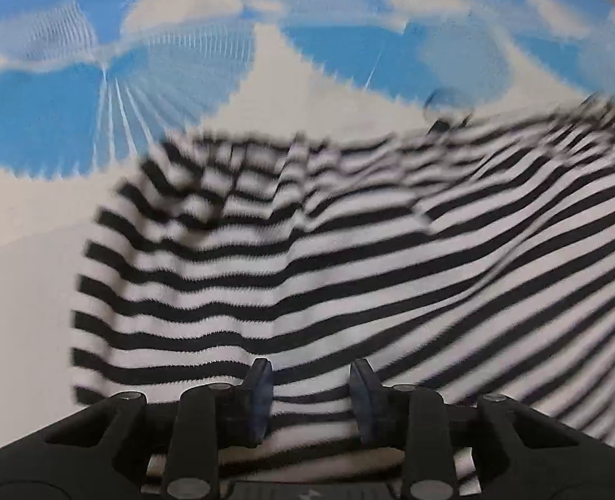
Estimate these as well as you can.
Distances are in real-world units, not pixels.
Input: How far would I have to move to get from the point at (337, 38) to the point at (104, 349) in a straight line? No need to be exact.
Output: ~13 inches
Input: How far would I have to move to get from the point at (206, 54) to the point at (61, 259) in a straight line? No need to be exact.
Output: ~8 inches
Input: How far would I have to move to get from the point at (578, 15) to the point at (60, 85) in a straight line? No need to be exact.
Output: ~32 inches
